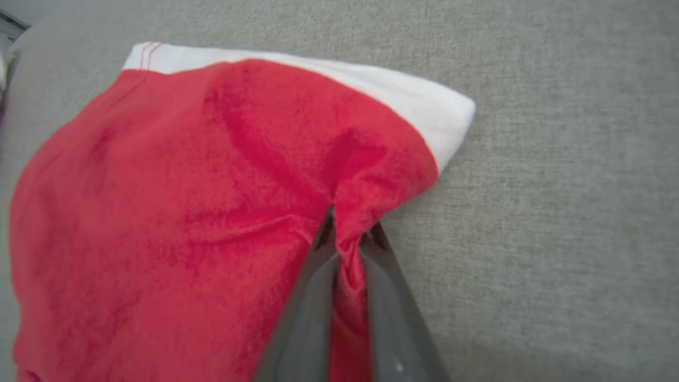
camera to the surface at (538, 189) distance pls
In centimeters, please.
The surface at (538, 189) sits about 8.5cm away.
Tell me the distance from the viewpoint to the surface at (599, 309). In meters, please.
0.073m from the camera.
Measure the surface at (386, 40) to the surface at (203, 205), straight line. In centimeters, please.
Estimated: 10.9cm.
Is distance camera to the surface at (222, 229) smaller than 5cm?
No
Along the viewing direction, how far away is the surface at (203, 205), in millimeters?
Roughly 109mm.
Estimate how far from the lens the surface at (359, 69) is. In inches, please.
4.3in from the camera.
